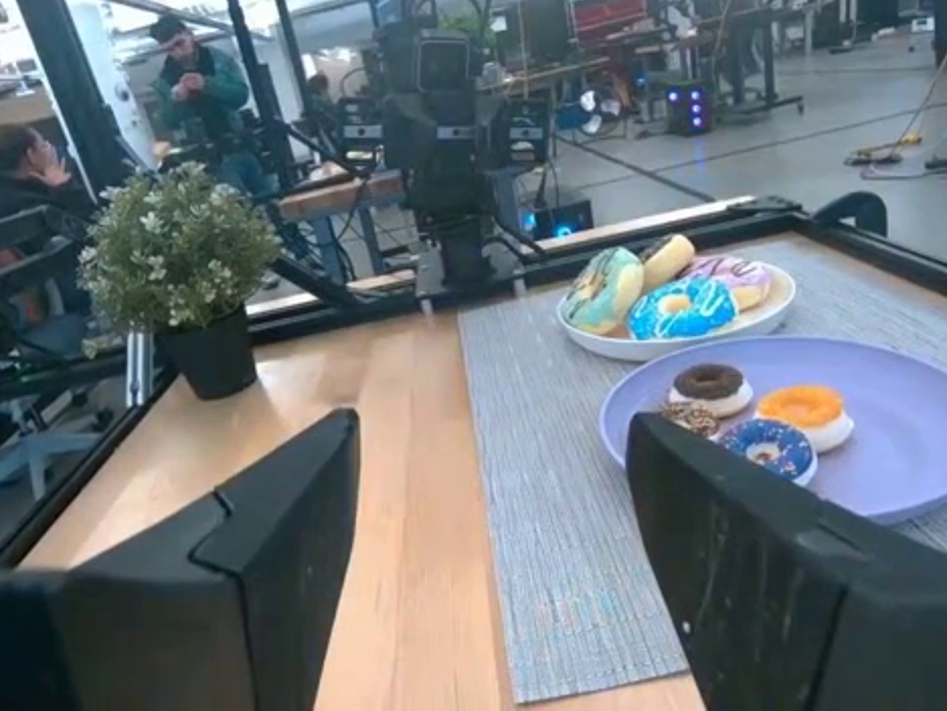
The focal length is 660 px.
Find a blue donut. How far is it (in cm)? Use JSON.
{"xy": [709, 308], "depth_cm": 49.8}
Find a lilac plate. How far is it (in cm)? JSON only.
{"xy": [919, 448], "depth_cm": 34.7}
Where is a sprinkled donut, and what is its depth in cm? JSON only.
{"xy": [749, 278], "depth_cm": 55.5}
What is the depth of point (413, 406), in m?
0.54
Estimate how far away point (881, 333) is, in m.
0.48
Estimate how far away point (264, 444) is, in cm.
54.4
